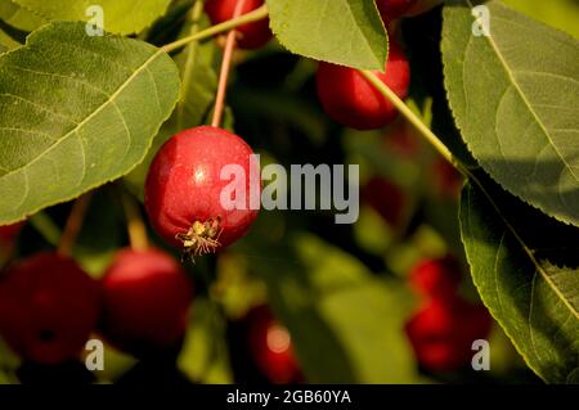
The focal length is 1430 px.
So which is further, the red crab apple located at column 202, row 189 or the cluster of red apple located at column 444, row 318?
cluster of red apple
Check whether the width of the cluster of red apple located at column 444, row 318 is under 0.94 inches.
No
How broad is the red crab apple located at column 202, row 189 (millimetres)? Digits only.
25
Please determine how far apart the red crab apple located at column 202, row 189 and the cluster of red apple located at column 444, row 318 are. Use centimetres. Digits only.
19.0
